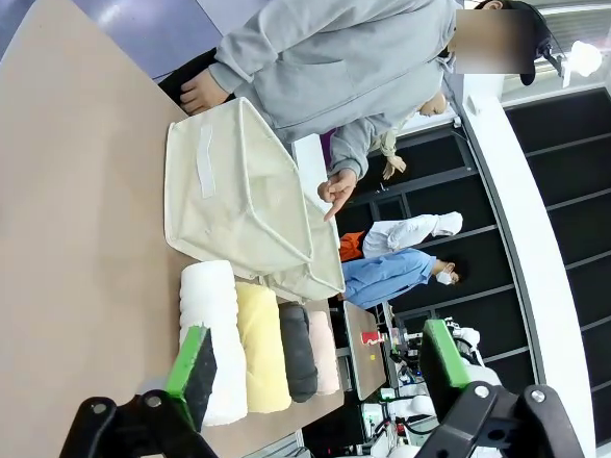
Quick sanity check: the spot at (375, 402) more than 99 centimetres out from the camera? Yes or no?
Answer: yes
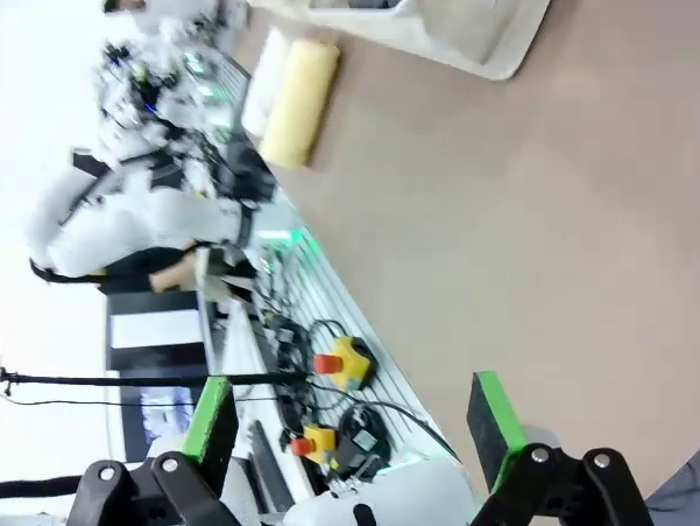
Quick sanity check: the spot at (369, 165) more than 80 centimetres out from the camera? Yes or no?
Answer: no
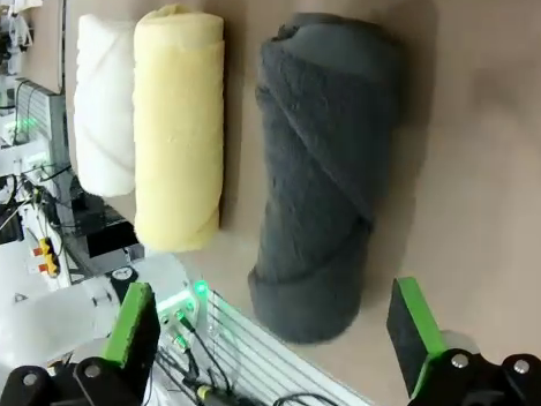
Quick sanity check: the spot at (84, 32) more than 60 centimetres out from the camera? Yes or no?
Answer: no
